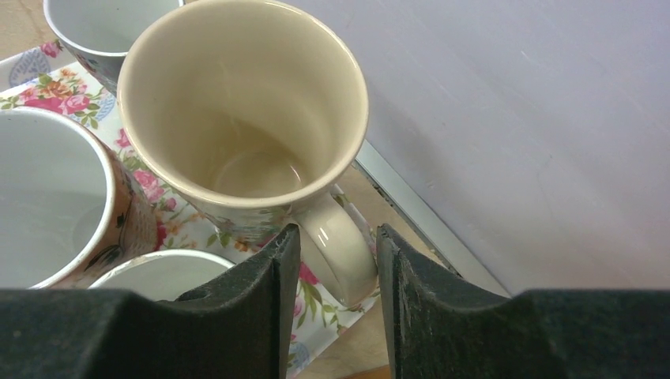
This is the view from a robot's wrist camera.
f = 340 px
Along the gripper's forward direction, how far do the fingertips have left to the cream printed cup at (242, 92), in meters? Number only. 0.070
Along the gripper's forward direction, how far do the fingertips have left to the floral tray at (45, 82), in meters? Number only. 0.143
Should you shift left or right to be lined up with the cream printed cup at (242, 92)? left
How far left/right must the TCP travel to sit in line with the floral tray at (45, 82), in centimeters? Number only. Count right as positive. -22.1
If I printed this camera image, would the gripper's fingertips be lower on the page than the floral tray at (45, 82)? yes
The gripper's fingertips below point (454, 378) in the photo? no
